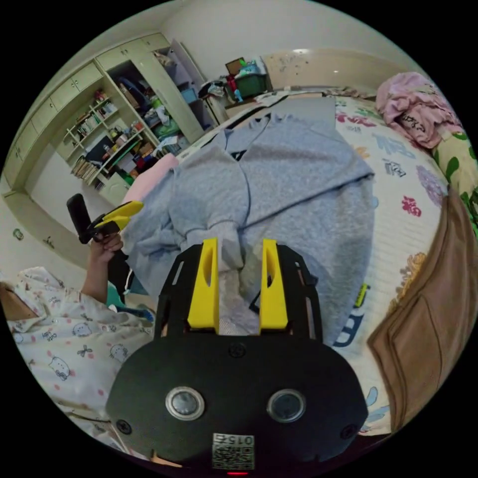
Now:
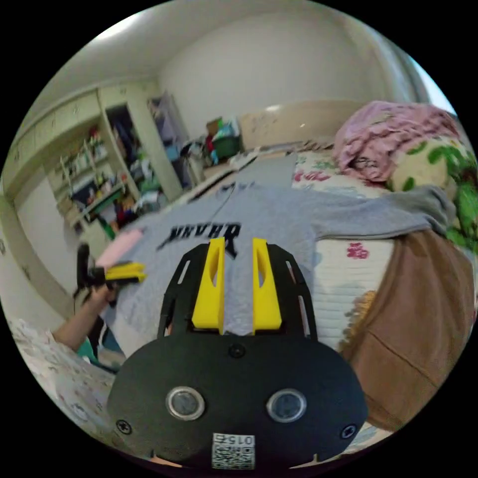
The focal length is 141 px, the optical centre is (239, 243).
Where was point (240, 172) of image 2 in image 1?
[269, 108]
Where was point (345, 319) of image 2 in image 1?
[399, 276]
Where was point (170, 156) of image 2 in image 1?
[187, 99]
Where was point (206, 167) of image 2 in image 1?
[229, 106]
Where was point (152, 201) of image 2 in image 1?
[171, 144]
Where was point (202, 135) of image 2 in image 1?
[222, 75]
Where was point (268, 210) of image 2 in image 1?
[313, 143]
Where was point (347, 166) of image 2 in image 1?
[394, 120]
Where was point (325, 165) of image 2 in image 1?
[369, 113]
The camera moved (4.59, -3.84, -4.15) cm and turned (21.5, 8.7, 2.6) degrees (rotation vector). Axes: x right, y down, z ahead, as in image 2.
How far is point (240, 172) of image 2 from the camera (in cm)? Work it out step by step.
Same point in image 1: (269, 108)
Lens distortion: too large to triangulate
Depth by eye ≈ 109.7 cm
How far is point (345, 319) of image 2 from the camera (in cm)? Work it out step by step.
Same point in image 1: (399, 276)
Lens distortion: too large to triangulate
Depth by eye ≈ 17.3 cm
